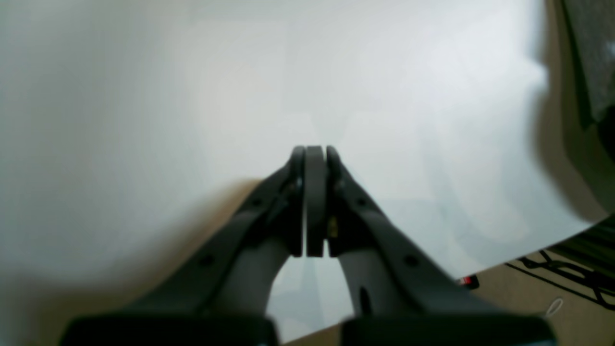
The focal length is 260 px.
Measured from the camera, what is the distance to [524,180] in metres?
0.148

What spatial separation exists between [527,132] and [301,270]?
15.3 centimetres

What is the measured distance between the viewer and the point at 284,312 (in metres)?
0.164

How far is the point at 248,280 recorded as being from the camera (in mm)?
71

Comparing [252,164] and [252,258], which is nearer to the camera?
[252,258]

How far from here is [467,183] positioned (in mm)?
150

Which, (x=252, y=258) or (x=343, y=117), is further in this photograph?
(x=343, y=117)

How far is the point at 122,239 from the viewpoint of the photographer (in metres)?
0.163

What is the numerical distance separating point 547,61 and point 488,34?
3.5cm

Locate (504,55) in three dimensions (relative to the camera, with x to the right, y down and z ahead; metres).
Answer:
(0.105, -0.066, 0.142)

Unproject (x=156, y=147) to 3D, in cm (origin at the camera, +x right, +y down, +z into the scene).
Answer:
(-9.3, -1.7, 15.6)

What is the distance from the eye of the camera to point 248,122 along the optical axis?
0.153 m

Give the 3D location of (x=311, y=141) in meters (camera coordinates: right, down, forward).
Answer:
(-0.001, -0.020, 0.152)

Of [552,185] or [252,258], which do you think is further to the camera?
[552,185]

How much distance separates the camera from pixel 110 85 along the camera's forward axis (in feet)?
0.496

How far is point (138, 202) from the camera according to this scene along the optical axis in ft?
0.527

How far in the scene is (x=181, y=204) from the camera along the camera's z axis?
16.1 centimetres

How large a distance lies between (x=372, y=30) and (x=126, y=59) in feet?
0.463

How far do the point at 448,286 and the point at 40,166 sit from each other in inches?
8.72

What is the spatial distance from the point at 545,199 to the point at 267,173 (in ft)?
0.531

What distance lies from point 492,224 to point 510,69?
8.8 centimetres
